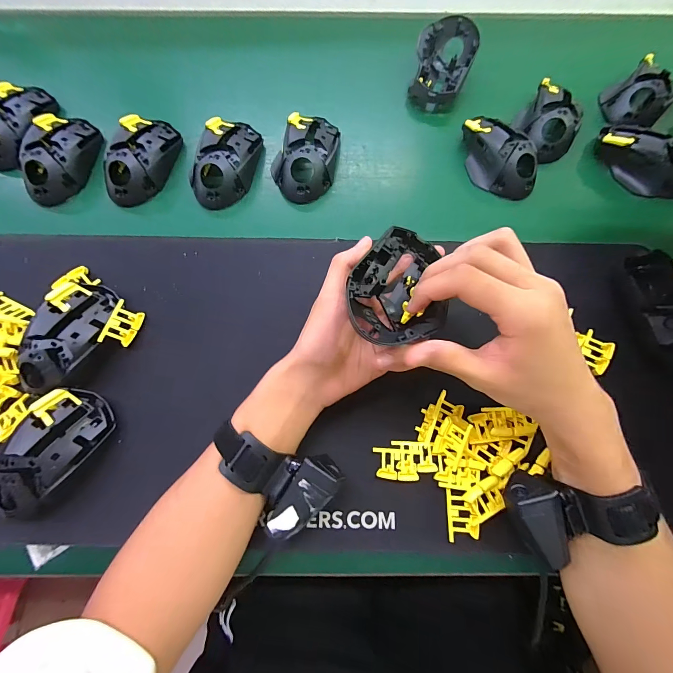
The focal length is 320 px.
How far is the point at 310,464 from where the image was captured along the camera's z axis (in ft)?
0.81

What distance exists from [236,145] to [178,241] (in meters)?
0.13

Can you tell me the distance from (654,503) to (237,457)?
29.3 cm

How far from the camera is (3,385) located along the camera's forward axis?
305 mm

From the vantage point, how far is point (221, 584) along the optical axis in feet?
0.84

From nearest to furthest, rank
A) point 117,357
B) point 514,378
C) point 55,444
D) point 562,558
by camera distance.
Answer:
1. point 514,378
2. point 562,558
3. point 55,444
4. point 117,357

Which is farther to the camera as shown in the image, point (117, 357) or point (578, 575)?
point (117, 357)

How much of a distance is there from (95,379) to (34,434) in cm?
6.0

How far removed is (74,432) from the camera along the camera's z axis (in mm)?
284

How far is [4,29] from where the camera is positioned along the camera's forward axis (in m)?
0.54

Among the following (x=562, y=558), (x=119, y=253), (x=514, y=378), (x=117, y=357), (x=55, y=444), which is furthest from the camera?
(x=119, y=253)

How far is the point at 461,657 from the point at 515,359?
40.6cm

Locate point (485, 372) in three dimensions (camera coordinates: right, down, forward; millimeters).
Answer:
(97, 24, 212)

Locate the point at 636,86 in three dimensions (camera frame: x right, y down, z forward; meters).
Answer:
(0.365, -0.304, 0.393)

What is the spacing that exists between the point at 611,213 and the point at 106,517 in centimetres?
63.5

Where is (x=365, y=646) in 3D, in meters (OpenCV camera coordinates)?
(0.035, 0.375, 0.392)

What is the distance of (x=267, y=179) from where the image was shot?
1.292 ft

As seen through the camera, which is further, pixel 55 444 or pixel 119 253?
pixel 119 253

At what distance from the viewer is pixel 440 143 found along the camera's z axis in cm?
40.9

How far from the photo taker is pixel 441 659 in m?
0.38

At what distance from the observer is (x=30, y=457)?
27.2 cm

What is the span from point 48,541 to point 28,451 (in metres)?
0.09
